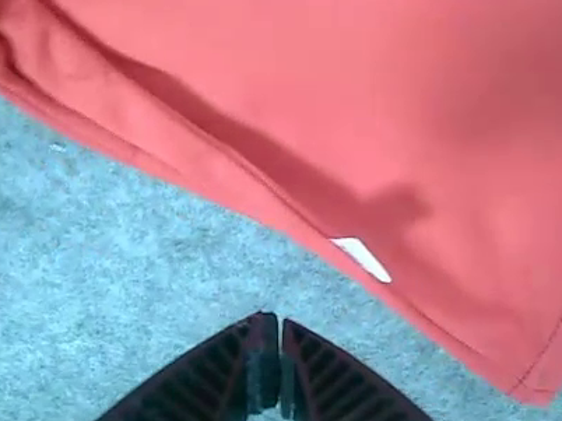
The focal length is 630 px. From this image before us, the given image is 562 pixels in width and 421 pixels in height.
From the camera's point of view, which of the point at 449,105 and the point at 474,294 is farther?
the point at 474,294

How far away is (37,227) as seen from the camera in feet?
0.675

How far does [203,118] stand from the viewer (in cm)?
18.3

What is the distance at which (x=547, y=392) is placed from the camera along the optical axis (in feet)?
0.716

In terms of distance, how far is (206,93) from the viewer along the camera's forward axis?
0.179 m

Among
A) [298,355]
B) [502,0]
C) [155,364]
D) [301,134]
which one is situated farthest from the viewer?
[155,364]

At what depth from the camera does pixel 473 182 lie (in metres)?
0.184

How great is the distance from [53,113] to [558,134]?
0.143 meters

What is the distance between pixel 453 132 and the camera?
17.7 cm

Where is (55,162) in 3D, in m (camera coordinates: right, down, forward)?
(-0.067, -0.014, 0.194)

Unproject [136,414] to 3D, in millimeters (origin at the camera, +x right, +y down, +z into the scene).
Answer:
(-22, 31, 98)

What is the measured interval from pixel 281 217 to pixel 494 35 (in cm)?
8.0

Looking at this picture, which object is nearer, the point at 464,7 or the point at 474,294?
the point at 464,7

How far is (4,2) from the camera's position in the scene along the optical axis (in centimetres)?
17.2

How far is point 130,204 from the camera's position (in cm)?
19.8

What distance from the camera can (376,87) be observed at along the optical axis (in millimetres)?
173

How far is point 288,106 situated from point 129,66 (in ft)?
0.147

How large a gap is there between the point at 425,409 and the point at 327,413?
0.140 meters

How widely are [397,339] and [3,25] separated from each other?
152 mm

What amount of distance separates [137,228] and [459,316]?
0.109 metres

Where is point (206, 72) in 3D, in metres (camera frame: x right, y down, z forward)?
(-0.020, -0.038, 0.176)

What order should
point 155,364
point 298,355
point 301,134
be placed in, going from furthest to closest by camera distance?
point 155,364 > point 301,134 > point 298,355

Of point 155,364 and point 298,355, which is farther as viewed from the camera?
point 155,364
